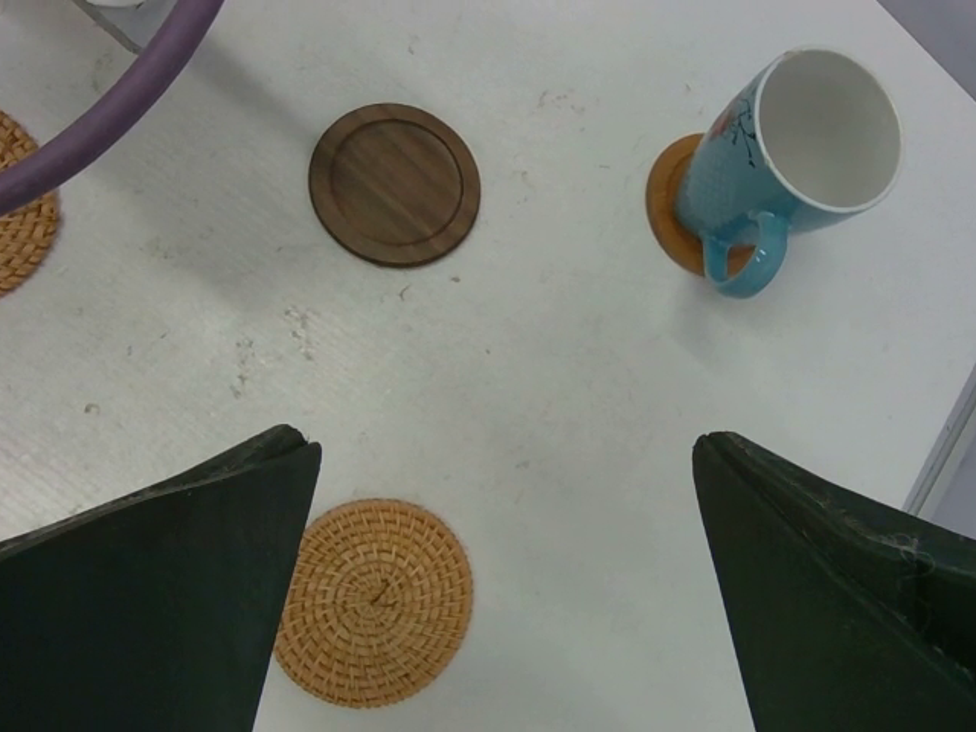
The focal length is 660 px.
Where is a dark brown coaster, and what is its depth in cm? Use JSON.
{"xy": [392, 166], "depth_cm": 35.1}
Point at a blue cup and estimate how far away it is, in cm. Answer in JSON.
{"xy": [796, 160], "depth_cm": 36.0}
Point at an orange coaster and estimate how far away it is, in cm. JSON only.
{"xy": [679, 243], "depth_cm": 39.5}
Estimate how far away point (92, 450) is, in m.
0.301
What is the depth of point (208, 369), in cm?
31.9
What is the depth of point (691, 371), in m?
0.391
